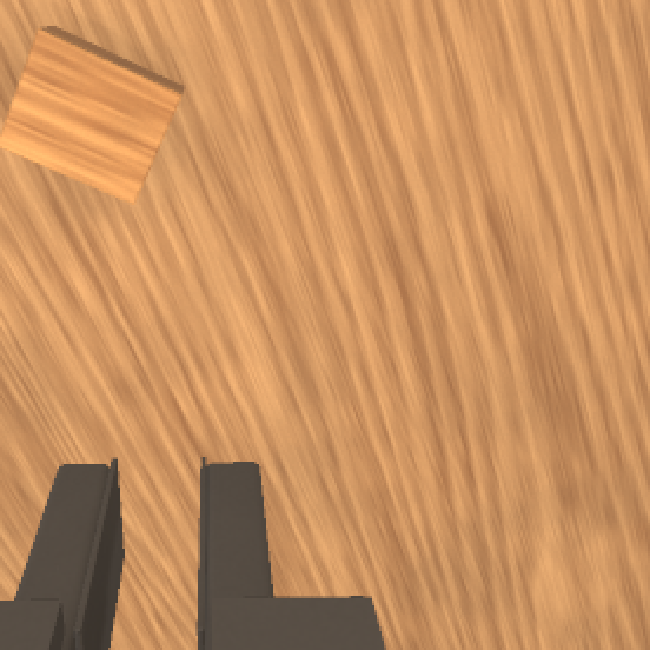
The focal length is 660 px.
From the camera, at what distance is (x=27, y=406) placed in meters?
0.249

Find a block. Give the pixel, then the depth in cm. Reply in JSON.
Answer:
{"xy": [88, 114], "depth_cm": 18.2}

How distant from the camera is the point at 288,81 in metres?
0.211

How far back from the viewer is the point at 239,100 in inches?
8.28

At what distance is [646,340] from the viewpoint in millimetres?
279

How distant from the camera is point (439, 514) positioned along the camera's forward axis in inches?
11.95

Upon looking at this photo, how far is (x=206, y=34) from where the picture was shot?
199mm

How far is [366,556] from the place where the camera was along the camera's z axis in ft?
1.012
